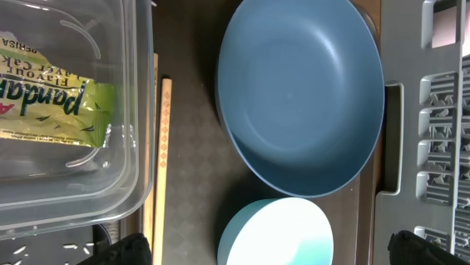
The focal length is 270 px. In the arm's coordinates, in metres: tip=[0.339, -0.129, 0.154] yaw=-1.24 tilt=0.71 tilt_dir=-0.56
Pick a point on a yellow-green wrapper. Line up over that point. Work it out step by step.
Yellow-green wrapper: pixel (56, 103)
Spot straight below the gripper: (163, 185)
Error right in the image ≈ -0.067 m
Error up in the image ≈ 0.059 m
Image right, in the arm's axes = (cos(yaw), sin(yaw)) = (cos(-1.24), sin(-1.24)) = (0.325, -0.946)
Image up, in the arm's axes = (-sin(yaw), cos(yaw)) = (0.946, 0.325)
Move = error right * image right + error up * image up = -0.067 * (0.325, -0.946) + 0.059 * (0.946, 0.325) = (0.034, 0.083) m
Goal = tip + move = (0.339, -0.129) + (0.034, 0.083) = (0.373, -0.046) m
Distance to move = sqrt(0.034^2 + 0.083^2) = 0.090 m
Lined up already (within 0.02 m)? 0.090 >= 0.02, so no
